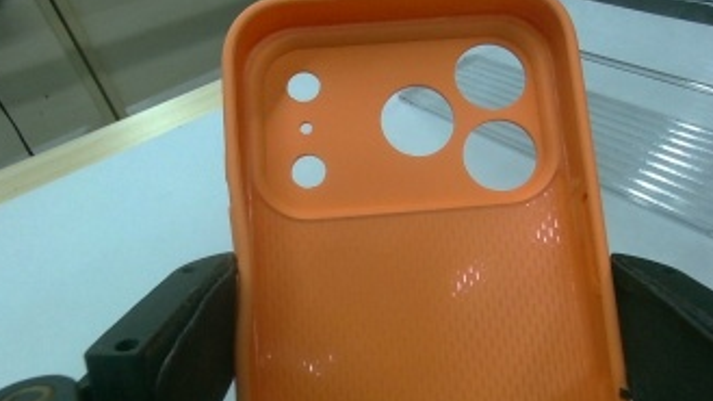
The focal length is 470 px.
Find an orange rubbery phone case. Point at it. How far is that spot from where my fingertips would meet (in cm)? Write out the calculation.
Where the fingertips would meet: at (418, 278), depth: about 11.2 cm
Orange rubbery phone case: at (430, 363), depth: about 8.7 cm
Ahead = object depth - fingertip depth = 8.7 - 11.2 = -2.5 cm
Right of the fingertips: about 0.0 cm
Down from the fingertips: about 1.4 cm
Distance = sqrt(ahead^2 + right^2 + down^2) = sqrt((-2.5)^2 + 0.0^2 + 1.4^2) = 2.9 cm
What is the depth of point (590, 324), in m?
0.086
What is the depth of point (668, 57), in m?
0.366
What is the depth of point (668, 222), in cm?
24.6
